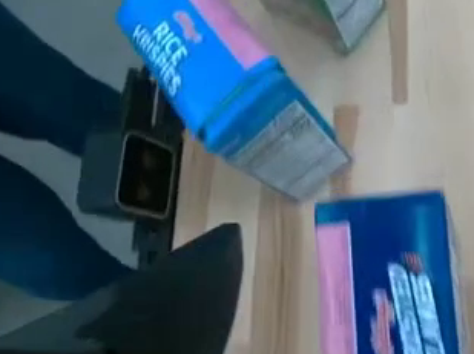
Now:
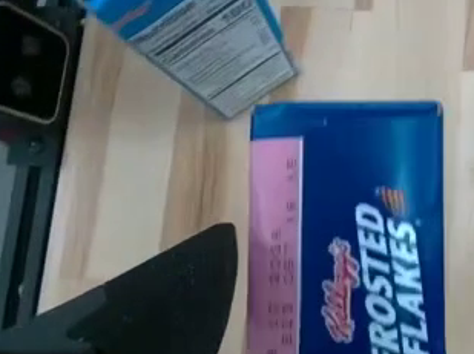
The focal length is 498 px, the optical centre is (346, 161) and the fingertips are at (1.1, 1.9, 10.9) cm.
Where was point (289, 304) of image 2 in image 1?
[349, 339]
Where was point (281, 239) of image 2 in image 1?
[341, 294]
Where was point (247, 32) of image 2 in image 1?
[309, 140]
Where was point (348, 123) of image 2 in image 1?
[381, 208]
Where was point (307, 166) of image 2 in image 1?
[354, 241]
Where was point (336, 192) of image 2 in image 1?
[375, 257]
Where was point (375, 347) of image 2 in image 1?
out of view
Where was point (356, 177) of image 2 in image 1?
[389, 246]
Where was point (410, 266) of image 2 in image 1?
[428, 304]
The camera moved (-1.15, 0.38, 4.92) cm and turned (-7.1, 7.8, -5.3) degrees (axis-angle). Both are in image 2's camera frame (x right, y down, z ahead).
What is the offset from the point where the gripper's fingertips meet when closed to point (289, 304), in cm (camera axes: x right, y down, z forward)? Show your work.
Same point in image 1: (349, 339)
Lens distortion: small
Corrected for the turn = (349, 339) rotated by (7.1, -7.8, 5.3) degrees = (269, 270)
Shift in y = 270 − 304 = -34 px
Pixels from centre = 270 − 161 = 109 px
Depth = (focal length × move down − pixels from centre × move ahead) ÷ shift = (498 × 0.38 − 109 × 4.92) ÷ (-34) = (189.24 − 536.28) ÷ (-34) = -347.04 ÷ (-34) = 10.2 cm
Right of the camera = (x − centre x) × depth ÷ focal length = (289 − 346) × 10.2 ÷ 498 = -1.2 cm
Down from the camera = (y − centre y) × depth ÷ focal length = (304 − 161) × 10.2 ÷ 498 = 2.9 cm
Offset = (right, down, depth) − fingertips = (-1.2, 2.9, 10.2) − (1.1, 1.9, 10.9) = (-2.3, 1.0, -0.7) cm
Between the fingers? maybe
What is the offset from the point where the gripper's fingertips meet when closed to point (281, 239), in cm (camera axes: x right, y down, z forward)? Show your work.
Same point in image 1: (341, 294)
Lens distortion: small
Corrected for the turn = (341, 294) rotated by (7.1, -7.8, 5.3) degrees = (264, 227)
Shift in x = 264 − 281 = -17 px
Pixels from centre = 264 − 346 = -82 px
Depth = (focal length × move right − pixels from centre × move ahead) ÷ shift = (498 × (-1.15) − (-82) × 4.92) ÷ (-17) = (-572.7 − (-403.44)) ÷ (-17) = -169.26 ÷ (-17) = 10.0 cm
Right of the camera = (x − centre x) × depth ÷ focal length = (281 − 346) × 10.0 ÷ 498 = -1.3 cm
Down from the camera = (y − centre y) × depth ÷ focal length = (239 − 161) × 10.0 ÷ 498 = 1.6 cm
Offset = (right, down, depth) − fingertips = (-1.3, 1.6, 10.0) − (1.1, 1.9, 10.9) = (-2.4, -0.3, -0.9) cm
Between the fingers? maybe
